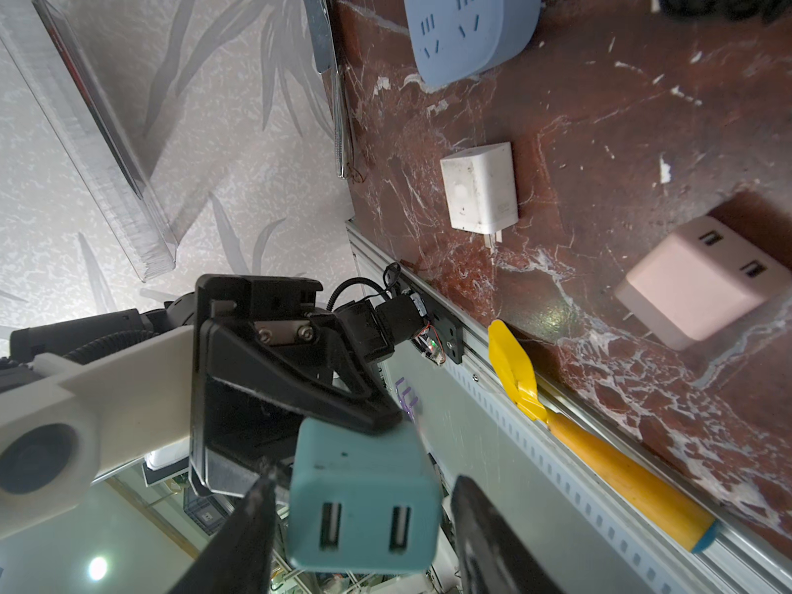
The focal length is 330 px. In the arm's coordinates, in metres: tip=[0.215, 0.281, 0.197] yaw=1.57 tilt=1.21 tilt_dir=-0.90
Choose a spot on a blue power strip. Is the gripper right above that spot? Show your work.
Blue power strip: pixel (467, 36)
Going straight down, the gripper lands at: (410, 462)
Offset right in the picture ≈ -0.180 m (as if seen from straight overhead; perspective puts the point's pixel right of the landing spot)
Offset up in the picture ≈ -0.002 m
Picture right, in the arm's axes = (cos(yaw), sin(yaw)) = (cos(1.57), sin(1.57)) = (0.001, 1.000)
Picture up, in the arm's axes = (-sin(yaw), cos(yaw)) = (-1.000, 0.001)
Move = offset right × picture right + offset up × picture up = -0.180 × (0.001, 1.000) + (-0.002) × (-1.000, 0.001) = (0.002, -0.180) m
Target = tip + move = (0.215, 0.281) + (0.002, -0.180) = (0.217, 0.101) m
Length of the move = √(0.002² + (-0.180)²) = 0.180 m
Lined up (within 0.02 m)? 0.180 ≥ 0.02, so no
